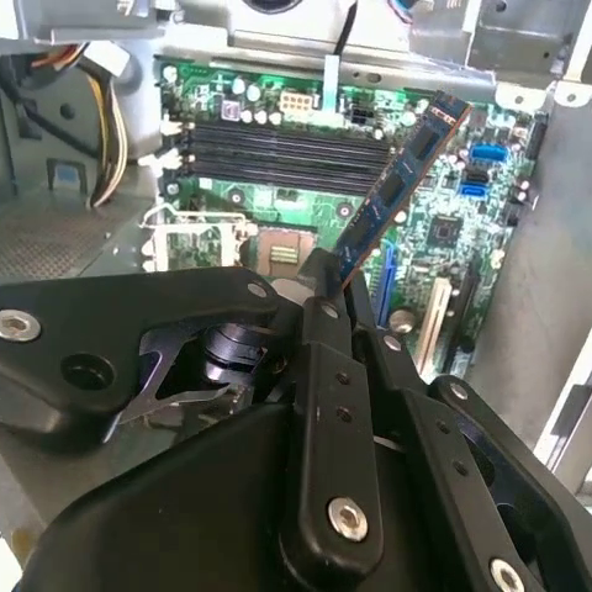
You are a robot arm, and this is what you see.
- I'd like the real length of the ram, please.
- 0.059 m.
